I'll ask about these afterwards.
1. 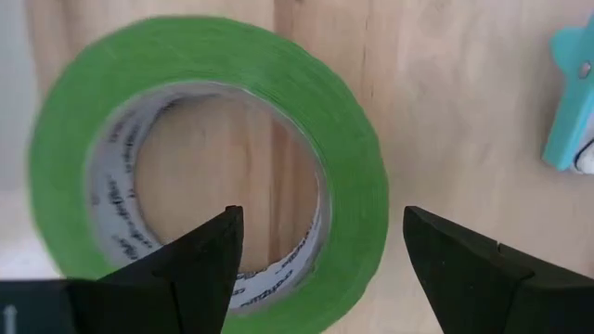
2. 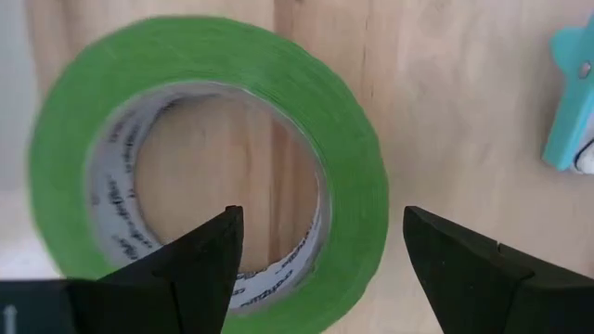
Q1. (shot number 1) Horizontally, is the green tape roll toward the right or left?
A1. left

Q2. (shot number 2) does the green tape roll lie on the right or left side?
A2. left

